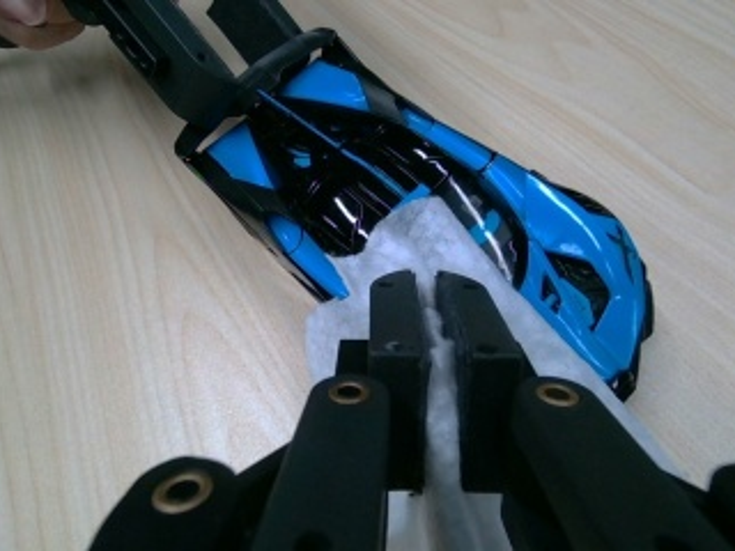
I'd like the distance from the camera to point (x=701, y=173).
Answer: about 16.1 centimetres
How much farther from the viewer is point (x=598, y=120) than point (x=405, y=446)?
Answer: about 10.6 centimetres
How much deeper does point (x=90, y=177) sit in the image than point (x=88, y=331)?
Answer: about 4.4 centimetres
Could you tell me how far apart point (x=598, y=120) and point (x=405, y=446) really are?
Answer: about 15.5 centimetres
